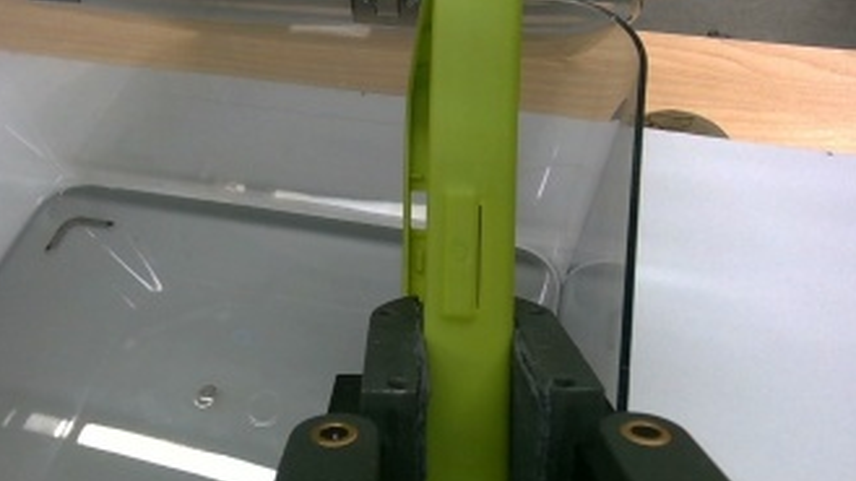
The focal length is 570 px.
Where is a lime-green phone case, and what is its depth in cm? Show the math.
Pixel: (459, 232)
Edges: (423, 308), (514, 310)
Size in the image = sqrt((514 - 423)**2 + (310 - 308)**2) = 91 px
Physical size ~ 1.2 cm
Depth = focal length * physical size / size in the image = 570 * 1.2 / 91 = 7.5 cm
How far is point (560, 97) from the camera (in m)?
0.263
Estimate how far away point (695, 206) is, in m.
0.220
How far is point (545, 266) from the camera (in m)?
0.212
